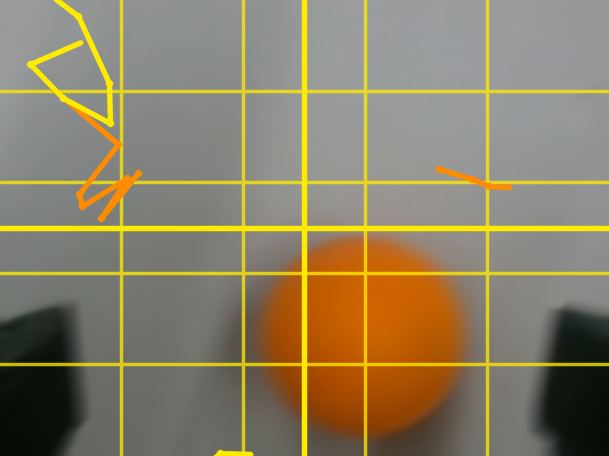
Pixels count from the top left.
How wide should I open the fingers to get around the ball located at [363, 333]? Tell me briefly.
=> 3.9cm wide.
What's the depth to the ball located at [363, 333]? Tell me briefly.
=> I'd say 9.6cm.
